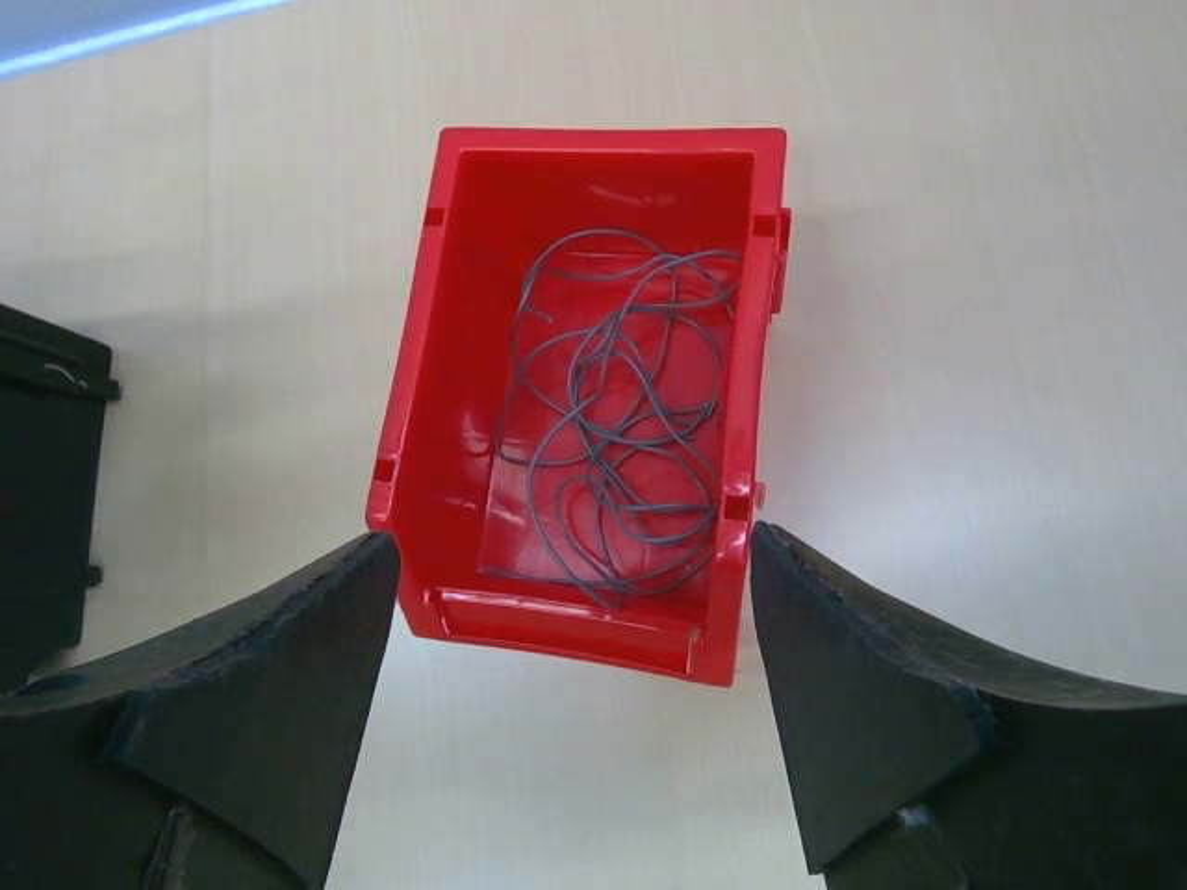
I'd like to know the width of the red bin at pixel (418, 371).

roughly 4.6 in

